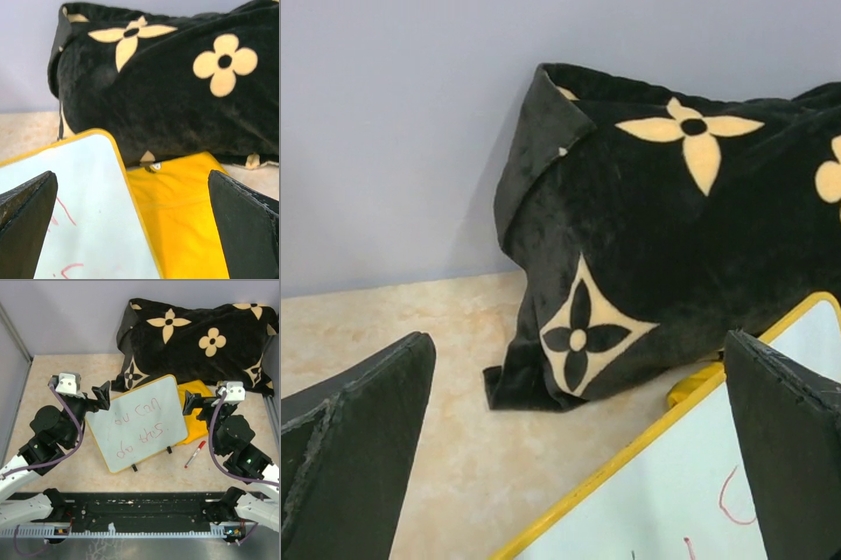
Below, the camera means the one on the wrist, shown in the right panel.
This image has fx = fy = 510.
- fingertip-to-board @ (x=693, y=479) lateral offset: right 69 mm
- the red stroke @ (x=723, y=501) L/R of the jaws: right
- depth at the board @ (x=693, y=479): 297 mm
